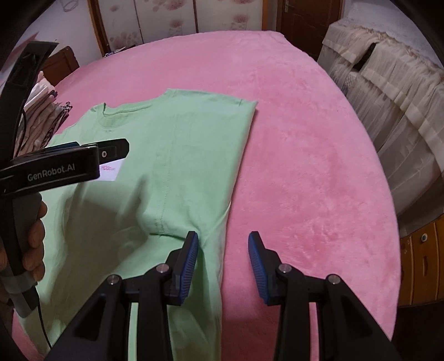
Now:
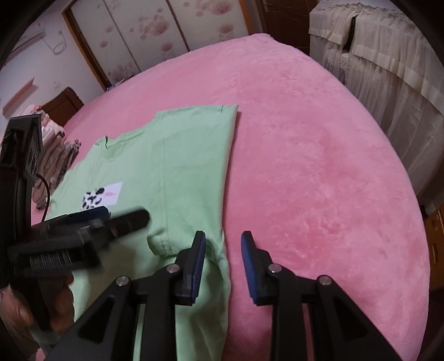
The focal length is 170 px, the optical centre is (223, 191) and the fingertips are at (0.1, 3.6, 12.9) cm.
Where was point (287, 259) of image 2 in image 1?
[296, 258]
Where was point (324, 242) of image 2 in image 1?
[325, 247]
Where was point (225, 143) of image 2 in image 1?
[240, 136]
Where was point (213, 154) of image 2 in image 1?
[227, 144]
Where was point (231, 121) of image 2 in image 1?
[249, 117]
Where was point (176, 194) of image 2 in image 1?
[182, 176]
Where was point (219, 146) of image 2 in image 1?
[234, 137]
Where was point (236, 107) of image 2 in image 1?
[255, 103]
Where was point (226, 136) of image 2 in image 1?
[242, 130]
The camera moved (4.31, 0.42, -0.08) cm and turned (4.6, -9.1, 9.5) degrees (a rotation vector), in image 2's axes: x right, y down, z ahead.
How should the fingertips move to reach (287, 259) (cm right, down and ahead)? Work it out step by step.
In image 1: (296, 258)
Lens distortion: too large to triangulate
Depth by eye ~ 11.2 cm
Right of the camera ~ 4.8 cm
Down from the camera ~ 5.1 cm
Offset = (right, down, depth) - fingertips = (4.8, 5.1, 11.2) - (0.1, 3.6, 12.9) = (4.7, 1.5, -1.7) cm
Is that point where the fingertips would close? maybe
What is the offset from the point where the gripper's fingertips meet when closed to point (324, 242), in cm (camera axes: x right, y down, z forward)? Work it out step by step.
In image 1: (325, 247)
Lens distortion: too large to triangulate
Depth by eye ~ 11.0 cm
Right of the camera ~ 7.9 cm
Down from the camera ~ 3.9 cm
Offset = (right, down, depth) - fingertips = (7.9, 3.9, 11.0) - (0.1, 3.6, 12.9) = (7.8, 0.3, -1.9) cm
Is that point where the fingertips would close? no
